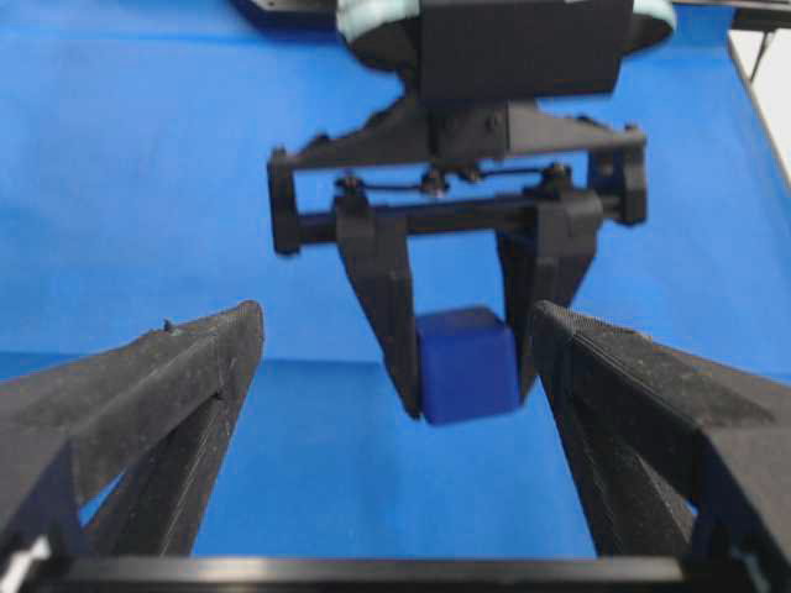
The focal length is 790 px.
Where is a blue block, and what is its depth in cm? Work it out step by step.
Pixel: (467, 351)
Endpoints: (462, 309), (472, 417)
Size in the image = √((472 − 462)² + (417 − 309)²) = 108 px
Actual size ≈ 4.3 cm
Distance from the camera = focal length × actual size / size in the image = 790 × 4.3 / 108 = 31.5 cm
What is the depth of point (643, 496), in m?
0.13
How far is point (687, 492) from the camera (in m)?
0.09
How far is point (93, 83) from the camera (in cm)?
53.5
